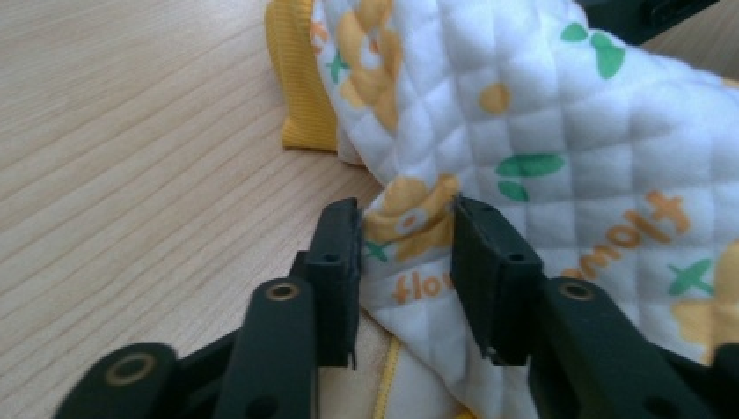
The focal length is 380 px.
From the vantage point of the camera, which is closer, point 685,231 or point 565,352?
point 565,352

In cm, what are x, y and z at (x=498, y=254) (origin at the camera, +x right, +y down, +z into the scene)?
(2.4, 0.9, 7.2)

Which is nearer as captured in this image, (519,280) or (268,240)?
(519,280)

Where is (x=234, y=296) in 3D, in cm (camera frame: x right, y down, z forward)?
(-4.2, 2.7, 11.8)

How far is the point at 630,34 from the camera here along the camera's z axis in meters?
0.120

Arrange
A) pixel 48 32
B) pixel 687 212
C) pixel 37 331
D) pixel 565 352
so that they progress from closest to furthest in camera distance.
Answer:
pixel 565 352 → pixel 687 212 → pixel 37 331 → pixel 48 32

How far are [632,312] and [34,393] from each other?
0.149 metres

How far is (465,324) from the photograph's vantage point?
0.332 feet

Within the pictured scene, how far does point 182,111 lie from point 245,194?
4.4cm

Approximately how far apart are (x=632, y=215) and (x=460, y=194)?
0.040 m

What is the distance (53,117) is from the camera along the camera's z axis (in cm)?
13.6

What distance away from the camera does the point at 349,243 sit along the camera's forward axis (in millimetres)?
82

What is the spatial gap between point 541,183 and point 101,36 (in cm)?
17.8

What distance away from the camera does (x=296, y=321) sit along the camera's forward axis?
6.2 centimetres

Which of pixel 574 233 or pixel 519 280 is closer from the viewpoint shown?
pixel 519 280

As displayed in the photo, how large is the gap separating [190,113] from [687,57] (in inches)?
10.04

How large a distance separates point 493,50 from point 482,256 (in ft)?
0.163

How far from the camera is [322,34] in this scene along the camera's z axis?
0.366 ft

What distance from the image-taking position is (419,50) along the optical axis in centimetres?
9.6

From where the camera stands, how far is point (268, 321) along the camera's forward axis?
62 mm

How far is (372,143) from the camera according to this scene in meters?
0.106

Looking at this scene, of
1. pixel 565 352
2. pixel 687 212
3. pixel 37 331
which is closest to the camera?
pixel 565 352

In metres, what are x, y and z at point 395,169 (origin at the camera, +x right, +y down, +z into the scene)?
(0.006, -0.010, 0.095)
